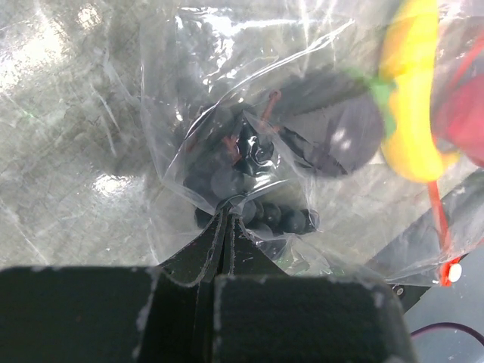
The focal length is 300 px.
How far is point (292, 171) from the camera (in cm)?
20.4
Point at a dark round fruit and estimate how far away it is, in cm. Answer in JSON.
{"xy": [293, 221], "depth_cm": 21.9}
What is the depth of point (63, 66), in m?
0.151
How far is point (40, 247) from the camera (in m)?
0.180
